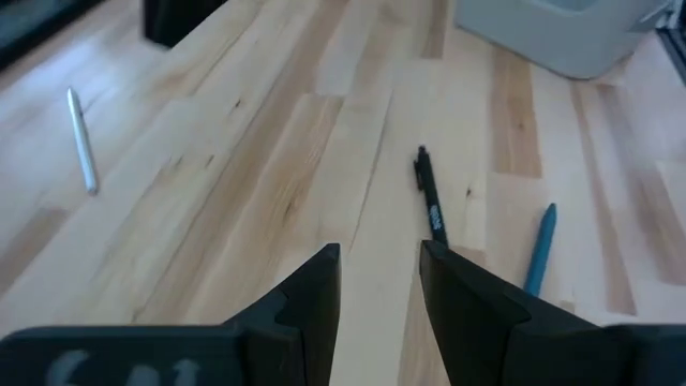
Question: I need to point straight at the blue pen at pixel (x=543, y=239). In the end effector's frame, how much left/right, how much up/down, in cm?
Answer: Right by 12.4 cm, down by 5.3 cm.

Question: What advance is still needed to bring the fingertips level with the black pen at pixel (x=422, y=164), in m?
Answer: 0.174 m.

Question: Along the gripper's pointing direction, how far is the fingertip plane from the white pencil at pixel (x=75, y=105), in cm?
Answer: 27.3 cm.

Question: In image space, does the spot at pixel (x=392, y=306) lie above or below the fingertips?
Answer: Below.

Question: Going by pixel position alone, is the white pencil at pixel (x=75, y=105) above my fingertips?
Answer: Yes.

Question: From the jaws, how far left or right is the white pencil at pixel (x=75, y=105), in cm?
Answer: Left by 29.5 cm.

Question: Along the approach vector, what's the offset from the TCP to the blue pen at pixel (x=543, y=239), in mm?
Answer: 115 mm.

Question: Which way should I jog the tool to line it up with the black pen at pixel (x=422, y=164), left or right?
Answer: Right.

